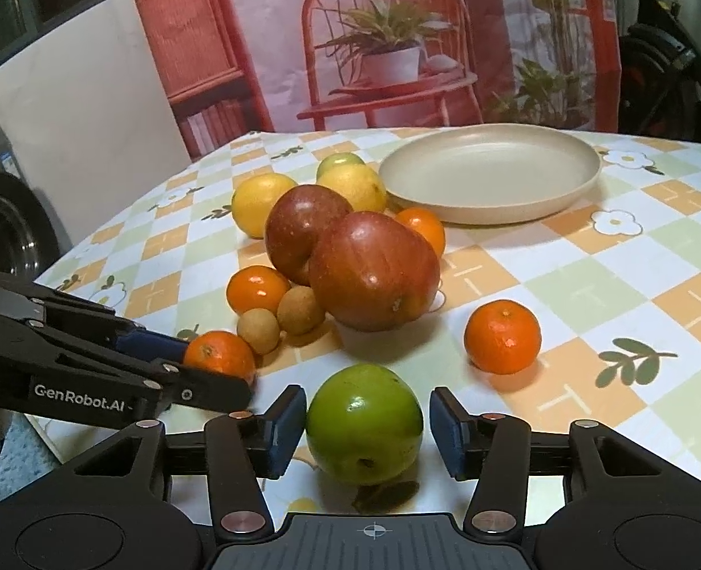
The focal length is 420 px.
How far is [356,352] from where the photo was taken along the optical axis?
0.233 meters

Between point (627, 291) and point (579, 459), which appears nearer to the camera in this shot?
point (579, 459)

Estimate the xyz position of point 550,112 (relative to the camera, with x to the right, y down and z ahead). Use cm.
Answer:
(56.6, -50.2, 105.7)

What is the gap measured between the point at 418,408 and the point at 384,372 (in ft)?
0.056

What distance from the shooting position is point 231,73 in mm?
868

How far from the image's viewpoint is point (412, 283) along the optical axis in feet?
0.702

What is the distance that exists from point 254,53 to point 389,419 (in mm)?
953

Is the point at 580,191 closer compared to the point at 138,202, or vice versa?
the point at 580,191

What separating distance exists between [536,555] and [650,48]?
1.426m

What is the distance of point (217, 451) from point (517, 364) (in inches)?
5.68

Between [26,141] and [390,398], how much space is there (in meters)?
1.513

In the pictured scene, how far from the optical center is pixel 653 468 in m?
0.060

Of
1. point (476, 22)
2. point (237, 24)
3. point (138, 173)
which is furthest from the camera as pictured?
point (138, 173)

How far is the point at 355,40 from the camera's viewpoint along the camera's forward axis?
0.882 metres

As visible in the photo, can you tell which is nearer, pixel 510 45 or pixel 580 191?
pixel 580 191

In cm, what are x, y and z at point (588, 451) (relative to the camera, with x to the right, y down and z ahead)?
(4.8, 3.3, 7.2)

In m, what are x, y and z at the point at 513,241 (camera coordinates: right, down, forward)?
(0.114, -0.031, 0.283)

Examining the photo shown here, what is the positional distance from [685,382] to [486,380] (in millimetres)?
103

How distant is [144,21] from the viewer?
749 mm

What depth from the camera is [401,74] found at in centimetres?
94.7

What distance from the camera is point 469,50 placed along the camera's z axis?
93.5 centimetres

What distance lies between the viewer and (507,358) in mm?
182

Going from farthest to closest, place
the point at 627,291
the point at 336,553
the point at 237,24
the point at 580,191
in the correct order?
the point at 237,24
the point at 580,191
the point at 627,291
the point at 336,553
